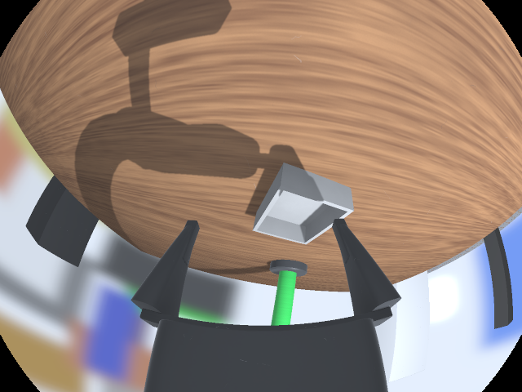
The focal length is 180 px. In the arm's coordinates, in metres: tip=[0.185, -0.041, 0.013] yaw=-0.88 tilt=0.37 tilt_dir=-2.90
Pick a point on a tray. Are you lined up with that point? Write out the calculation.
Tray: at (299, 210)
Spot straight below the gripper: (276, 165)
Error right in the image ≈ 0.030 m
Error up in the image ≈ -0.065 m
Image right, in the arm's axes = (cos(yaw), sin(yaw)) = (cos(-0.88), sin(-0.88)) = (0.637, -0.771)
Image up, in the arm's axes = (-sin(yaw), cos(yaw)) = (0.771, 0.637)
Move = error right × image right + error up × image up = 0.030 × (0.637, -0.771) + (-0.065) × (0.771, 0.637) = (-0.031, -0.065) m
New position = tip + move = (0.185, -0.041) + (-0.031, -0.065) = (0.154, -0.106) m
Distance to move = √((-0.031)² + (-0.065)²) = 0.072 m
Lined up (within 0.02 m)? 0.072 ≥ 0.02, so no
